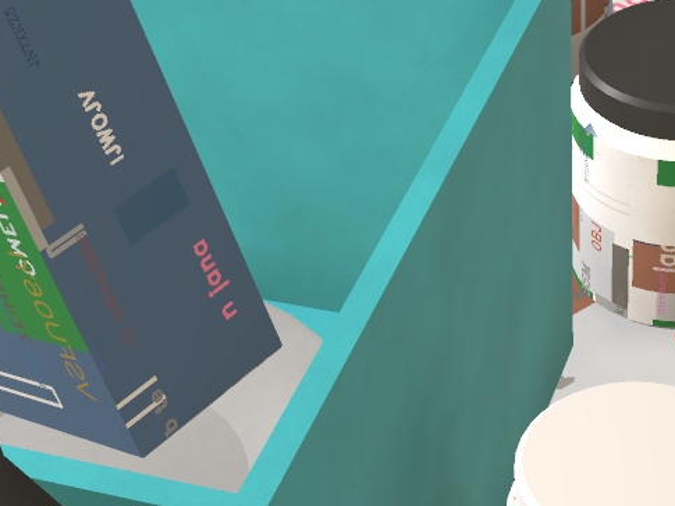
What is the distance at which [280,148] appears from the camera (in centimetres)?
65.4

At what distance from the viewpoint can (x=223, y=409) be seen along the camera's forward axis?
0.651 m

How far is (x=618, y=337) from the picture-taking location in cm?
67.4

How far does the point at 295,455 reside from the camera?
1.306 feet

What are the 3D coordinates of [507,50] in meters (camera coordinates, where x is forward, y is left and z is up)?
(0.522, -0.050, 0.059)

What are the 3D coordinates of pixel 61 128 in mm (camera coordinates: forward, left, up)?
(499, 76, 35)

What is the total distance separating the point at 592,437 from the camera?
465mm

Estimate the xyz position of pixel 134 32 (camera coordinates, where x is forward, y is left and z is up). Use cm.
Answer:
(51.1, 5.8, 6.3)

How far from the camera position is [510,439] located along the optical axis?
0.597 metres

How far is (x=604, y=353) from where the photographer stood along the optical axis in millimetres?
668

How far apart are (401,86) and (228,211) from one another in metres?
0.101

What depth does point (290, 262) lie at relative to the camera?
27.08 inches

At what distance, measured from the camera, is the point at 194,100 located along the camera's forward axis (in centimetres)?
65.5
